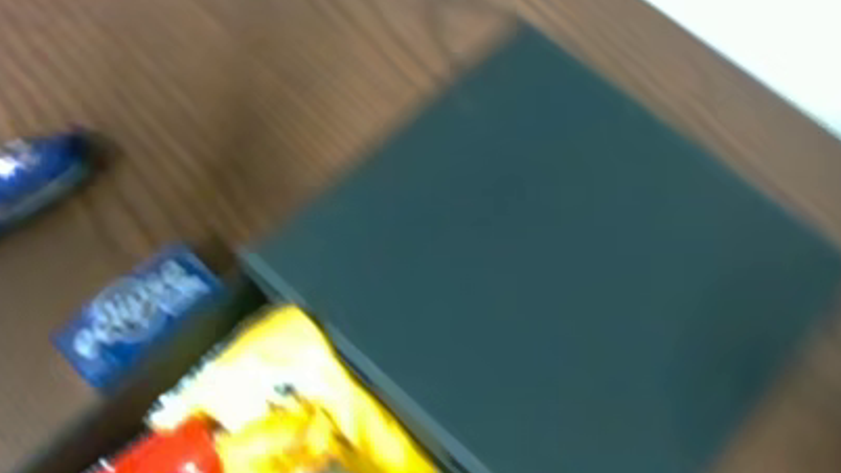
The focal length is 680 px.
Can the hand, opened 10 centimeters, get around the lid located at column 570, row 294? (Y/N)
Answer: N
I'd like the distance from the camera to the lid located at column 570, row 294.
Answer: 28.5 centimeters from the camera.
